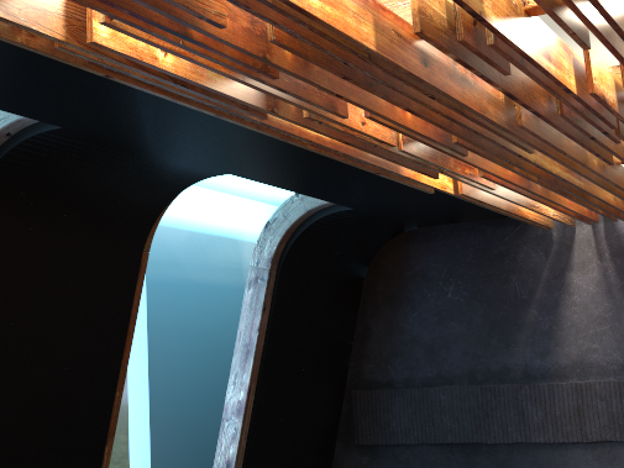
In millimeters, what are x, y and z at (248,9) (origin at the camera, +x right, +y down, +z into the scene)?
(-192, -691, 3282)

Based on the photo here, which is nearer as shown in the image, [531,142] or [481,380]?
[531,142]

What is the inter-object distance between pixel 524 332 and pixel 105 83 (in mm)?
5392

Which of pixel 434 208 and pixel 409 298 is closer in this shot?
pixel 434 208

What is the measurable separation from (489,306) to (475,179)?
2837mm

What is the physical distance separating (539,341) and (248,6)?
613cm

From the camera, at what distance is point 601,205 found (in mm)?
7751

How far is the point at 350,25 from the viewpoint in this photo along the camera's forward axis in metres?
3.59

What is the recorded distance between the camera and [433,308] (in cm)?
928

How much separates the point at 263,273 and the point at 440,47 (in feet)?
15.0

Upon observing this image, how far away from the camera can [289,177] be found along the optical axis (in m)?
6.62

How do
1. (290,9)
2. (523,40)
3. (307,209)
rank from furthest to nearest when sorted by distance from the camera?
(307,209) > (523,40) > (290,9)

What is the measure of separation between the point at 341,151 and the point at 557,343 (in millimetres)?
3976

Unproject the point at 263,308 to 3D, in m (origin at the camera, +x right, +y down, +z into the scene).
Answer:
(-0.36, 0.54, 8.13)

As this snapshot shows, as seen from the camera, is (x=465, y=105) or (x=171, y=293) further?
(x=171, y=293)

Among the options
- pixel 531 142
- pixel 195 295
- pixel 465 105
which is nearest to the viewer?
pixel 465 105

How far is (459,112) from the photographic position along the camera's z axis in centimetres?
476

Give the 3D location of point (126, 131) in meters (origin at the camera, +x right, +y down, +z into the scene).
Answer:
(-0.90, -0.50, 5.20)

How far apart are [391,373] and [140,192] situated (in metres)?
3.81

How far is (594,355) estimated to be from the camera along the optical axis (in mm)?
8667

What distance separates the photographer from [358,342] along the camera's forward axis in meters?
9.55

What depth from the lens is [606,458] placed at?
28.1ft

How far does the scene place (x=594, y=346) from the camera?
867 centimetres
